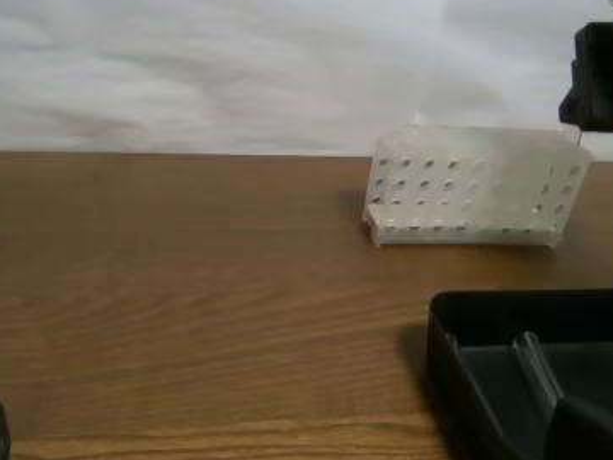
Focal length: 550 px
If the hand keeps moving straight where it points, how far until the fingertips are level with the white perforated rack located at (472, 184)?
15.0 in in the pointing direction.

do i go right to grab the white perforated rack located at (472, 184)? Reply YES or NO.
YES

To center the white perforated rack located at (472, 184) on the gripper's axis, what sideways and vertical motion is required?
The gripper should go 6.4 in right and 4.2 in down.

